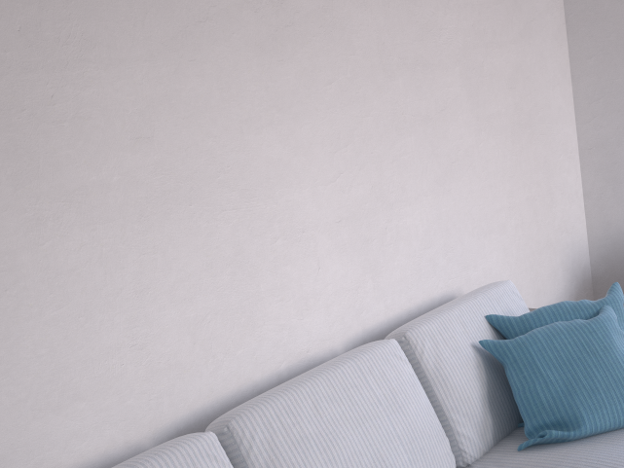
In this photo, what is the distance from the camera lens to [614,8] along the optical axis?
11.8 ft

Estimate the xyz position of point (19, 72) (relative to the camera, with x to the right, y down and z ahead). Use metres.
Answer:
(-0.54, -0.30, 1.63)

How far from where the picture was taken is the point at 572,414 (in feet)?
7.32

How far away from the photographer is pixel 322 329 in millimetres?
2283

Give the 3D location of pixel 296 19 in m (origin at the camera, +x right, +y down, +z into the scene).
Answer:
(-0.04, -0.55, 2.26)

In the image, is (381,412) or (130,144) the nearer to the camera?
(130,144)

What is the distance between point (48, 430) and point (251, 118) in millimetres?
889

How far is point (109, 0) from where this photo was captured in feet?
5.91

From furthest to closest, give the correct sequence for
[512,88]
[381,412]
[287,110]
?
[512,88] > [287,110] > [381,412]

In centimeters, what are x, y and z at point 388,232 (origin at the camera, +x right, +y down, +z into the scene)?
(23, -1, 254)

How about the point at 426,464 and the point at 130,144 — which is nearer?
the point at 130,144

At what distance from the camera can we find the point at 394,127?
2590 mm

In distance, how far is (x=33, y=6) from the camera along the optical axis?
166cm

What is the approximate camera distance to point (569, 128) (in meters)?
3.59

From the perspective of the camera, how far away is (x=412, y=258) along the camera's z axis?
2631 mm

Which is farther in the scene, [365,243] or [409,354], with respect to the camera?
[365,243]

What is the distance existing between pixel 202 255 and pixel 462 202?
1.20 metres

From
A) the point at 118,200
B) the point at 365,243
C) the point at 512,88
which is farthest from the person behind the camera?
the point at 512,88

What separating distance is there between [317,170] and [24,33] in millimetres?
883

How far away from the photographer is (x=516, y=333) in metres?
2.47

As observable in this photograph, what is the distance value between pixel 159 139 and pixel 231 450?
26.9 inches

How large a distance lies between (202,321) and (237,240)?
0.22m

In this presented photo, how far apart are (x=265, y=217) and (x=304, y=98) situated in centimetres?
35
